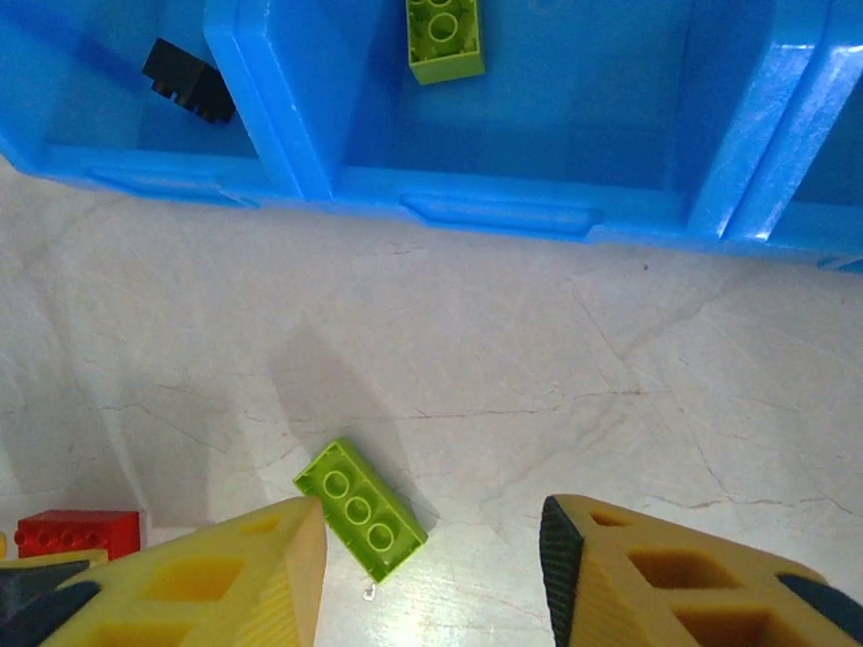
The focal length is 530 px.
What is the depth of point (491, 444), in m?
0.246
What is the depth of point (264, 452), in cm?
27.5
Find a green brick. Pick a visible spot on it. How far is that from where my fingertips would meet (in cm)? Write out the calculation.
Where the fingertips would meet: pixel (433, 525), depth ~ 9.3 cm
Green brick: pixel (360, 510), depth ~ 25.2 cm
Ahead = object depth - fingertip depth = 25.2 - 9.3 = 15.9 cm
Right of the fingertips ~ -3.2 cm
Down from the fingertips ~ 5.3 cm
Straight-line distance = sqrt(ahead**2 + right**2 + down**2) = sqrt(15.9**2 + (-3.2)**2 + 5.3**2) = 17.1 cm
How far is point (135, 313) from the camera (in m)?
0.297
